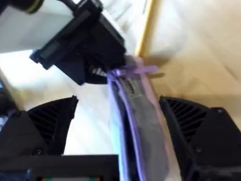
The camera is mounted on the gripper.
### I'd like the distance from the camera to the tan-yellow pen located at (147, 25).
Estimated at 34.3 centimeters.

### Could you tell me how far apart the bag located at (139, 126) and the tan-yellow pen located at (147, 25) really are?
About 19.0 centimeters.

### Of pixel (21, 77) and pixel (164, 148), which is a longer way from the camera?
That's pixel (21, 77).

